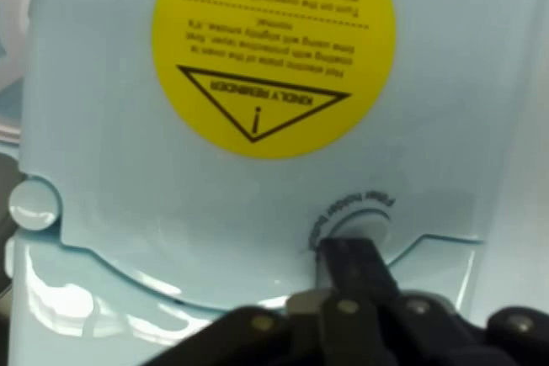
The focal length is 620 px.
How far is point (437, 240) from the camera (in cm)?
17.5
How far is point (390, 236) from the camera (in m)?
0.174
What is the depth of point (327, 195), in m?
0.173
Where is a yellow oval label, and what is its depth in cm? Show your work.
Position in the image: (274, 19)
Edge pixels: (152, 33), (395, 33)
Apparent size = 395 - 152 = 243 px
Physical size ≈ 6.5 cm
Depth = focal length · physical size / apparent size = 620 · 6.5 / 243 = 16.6 cm
